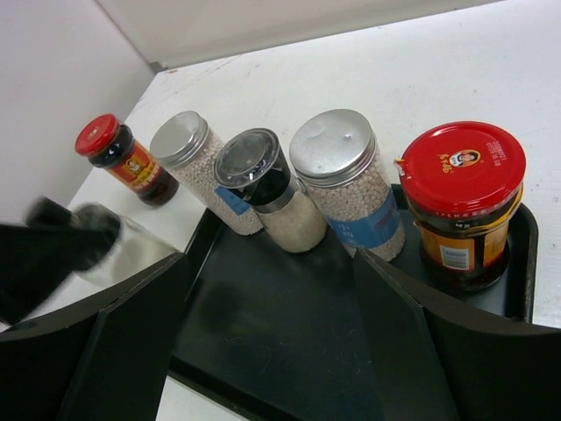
[INFO] L/R of the red-capped jar seen at (106, 140) w.r.t. gripper: left
[INFO] the white-lidded jar seen at (336, 160) side relative to gripper (left/right): right
[INFO] the black tray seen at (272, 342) fingertip range (mm): 210
[INFO] the white-lidded jar seen at (336, 160) distance along gripper axis (mm): 85
